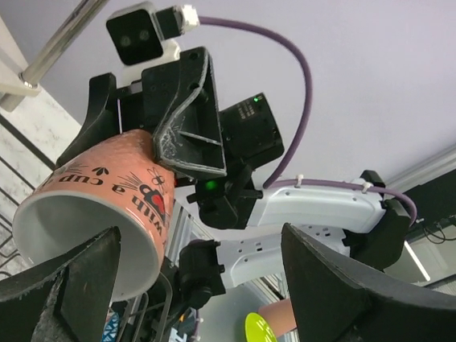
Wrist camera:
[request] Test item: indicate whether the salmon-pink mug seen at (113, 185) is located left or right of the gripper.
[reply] It's left for the salmon-pink mug seen at (113, 185).
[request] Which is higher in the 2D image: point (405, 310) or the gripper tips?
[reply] The gripper tips are higher in the 2D image.
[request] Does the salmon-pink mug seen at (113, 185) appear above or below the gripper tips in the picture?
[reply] The salmon-pink mug seen at (113, 185) appears above the gripper tips in the picture.
